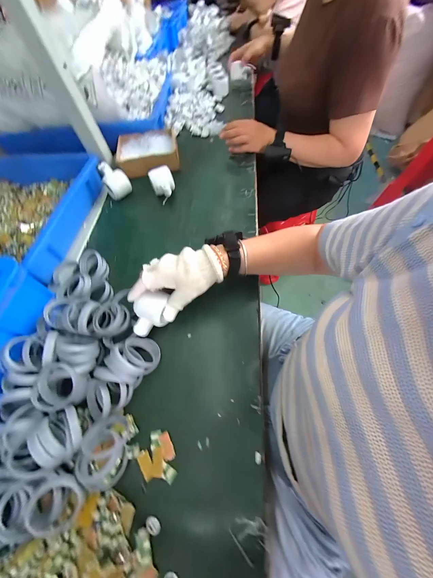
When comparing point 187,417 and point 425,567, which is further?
point 187,417

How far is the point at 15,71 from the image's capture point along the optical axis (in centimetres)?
57.0

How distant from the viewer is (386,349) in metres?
0.188

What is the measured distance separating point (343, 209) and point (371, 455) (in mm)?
1092

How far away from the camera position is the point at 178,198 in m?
0.584

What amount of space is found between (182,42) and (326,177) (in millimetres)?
1109

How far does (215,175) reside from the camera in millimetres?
610

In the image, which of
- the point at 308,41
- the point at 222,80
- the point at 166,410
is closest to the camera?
the point at 166,410

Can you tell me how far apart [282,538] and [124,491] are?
288mm

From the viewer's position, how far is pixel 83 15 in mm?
636

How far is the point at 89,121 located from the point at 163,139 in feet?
0.654

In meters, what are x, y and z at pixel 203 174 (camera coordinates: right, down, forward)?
(-0.037, -0.334, 0.620)

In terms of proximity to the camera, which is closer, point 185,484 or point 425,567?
point 425,567

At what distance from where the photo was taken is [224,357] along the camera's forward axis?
354mm

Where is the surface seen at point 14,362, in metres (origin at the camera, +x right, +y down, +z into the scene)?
(-0.310, 0.112, 0.325)

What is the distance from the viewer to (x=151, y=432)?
1.031 feet

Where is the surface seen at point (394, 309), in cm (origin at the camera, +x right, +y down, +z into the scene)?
(15.9, 1.8, 18.9)

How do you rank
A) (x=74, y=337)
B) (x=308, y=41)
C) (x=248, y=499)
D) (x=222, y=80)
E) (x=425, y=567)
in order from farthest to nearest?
(x=222, y=80), (x=308, y=41), (x=74, y=337), (x=248, y=499), (x=425, y=567)

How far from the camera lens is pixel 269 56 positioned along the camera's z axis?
2.820 feet

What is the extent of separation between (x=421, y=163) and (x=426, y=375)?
1.621 meters

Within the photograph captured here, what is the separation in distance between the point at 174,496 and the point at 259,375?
0.190 metres

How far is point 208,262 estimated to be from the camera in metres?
0.329
